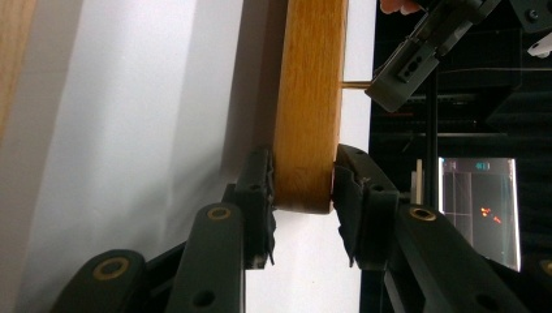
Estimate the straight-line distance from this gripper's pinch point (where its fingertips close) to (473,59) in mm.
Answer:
1708

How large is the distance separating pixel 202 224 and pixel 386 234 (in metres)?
0.047

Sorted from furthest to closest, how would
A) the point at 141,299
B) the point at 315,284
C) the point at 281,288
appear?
the point at 315,284 > the point at 281,288 > the point at 141,299

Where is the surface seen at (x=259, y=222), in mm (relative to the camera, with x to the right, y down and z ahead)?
(-4, 18, 75)

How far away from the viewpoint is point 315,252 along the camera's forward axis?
0.776 ft

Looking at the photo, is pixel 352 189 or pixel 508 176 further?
pixel 508 176

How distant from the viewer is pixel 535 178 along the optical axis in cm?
173.9

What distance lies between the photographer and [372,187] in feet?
0.244

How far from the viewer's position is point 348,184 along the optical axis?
0.278ft

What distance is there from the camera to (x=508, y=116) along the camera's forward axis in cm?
176.2

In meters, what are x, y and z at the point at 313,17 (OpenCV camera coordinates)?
(0.014, -0.050, 0.101)

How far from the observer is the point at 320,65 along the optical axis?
101mm

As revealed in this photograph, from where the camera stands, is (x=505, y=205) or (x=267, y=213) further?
(x=505, y=205)

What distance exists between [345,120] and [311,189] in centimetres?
23.7

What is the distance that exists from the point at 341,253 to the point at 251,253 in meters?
0.280

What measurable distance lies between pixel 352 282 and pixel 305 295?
22.4cm

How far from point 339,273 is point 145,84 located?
1.009 ft

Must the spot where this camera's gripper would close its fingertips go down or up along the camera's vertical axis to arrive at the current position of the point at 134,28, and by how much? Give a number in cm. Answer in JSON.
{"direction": "up", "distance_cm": 4.3}

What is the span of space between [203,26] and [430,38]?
125mm

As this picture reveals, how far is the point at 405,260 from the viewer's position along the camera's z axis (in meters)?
0.068

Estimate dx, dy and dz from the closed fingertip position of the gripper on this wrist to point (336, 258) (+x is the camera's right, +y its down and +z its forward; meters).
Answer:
(0.058, 0.105, 0.195)

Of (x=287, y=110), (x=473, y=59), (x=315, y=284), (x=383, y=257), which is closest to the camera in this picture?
(x=383, y=257)

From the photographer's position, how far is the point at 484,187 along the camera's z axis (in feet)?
5.890

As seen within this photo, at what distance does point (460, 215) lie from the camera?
184.7 cm

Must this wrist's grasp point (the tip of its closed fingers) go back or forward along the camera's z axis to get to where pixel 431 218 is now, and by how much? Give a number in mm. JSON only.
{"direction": "back", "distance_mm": 43}

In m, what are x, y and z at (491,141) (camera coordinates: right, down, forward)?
(1.385, -0.094, 1.801)
